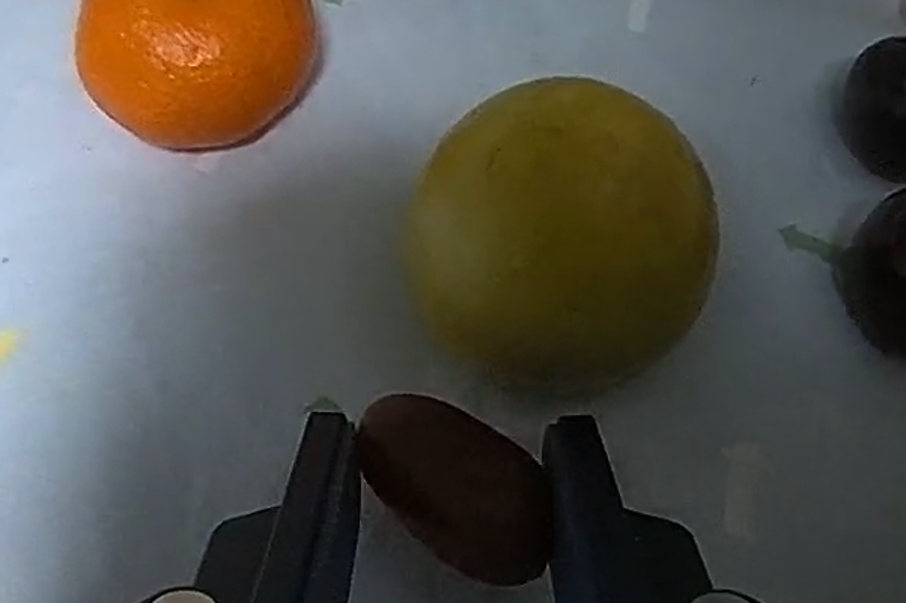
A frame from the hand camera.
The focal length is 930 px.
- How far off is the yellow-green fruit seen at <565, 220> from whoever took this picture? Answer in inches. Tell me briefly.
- Approximately 4.8 in.
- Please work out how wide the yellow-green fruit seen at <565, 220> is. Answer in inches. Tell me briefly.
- About 1.8 in.
